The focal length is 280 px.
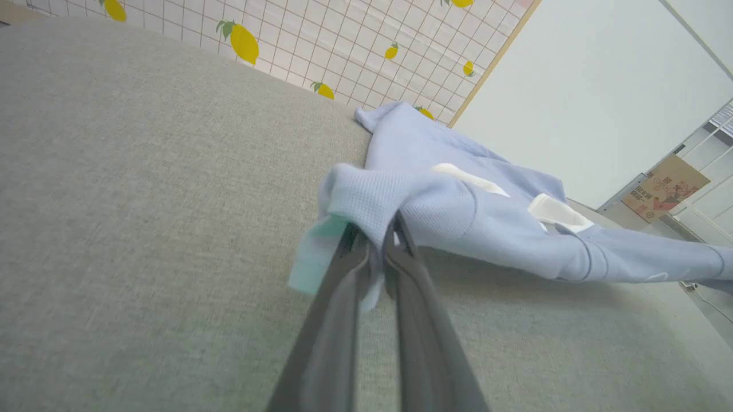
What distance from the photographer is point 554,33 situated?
2.868 feet

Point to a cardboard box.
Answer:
[664, 186]

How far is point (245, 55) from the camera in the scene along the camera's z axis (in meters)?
0.766

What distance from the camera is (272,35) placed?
0.739 metres

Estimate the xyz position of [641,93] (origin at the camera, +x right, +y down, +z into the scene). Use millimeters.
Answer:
(1059, -397, 1029)

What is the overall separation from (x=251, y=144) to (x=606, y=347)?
366mm

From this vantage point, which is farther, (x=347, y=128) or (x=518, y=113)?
(x=518, y=113)

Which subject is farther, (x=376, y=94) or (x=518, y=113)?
(x=518, y=113)

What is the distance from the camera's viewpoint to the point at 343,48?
0.769 meters

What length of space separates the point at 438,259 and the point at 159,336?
185 millimetres

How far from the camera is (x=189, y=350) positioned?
12.4cm

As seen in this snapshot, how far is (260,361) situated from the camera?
13.3 cm

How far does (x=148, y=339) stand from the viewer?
0.120 m

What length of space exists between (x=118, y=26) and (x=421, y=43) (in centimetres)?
68.1

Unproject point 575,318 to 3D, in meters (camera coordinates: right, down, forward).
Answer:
(0.195, 0.115, 0.253)

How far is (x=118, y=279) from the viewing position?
129 millimetres

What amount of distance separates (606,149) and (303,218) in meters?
1.509

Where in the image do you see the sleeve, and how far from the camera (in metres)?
[395, 197], 0.090 metres

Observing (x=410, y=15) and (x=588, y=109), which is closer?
(x=410, y=15)
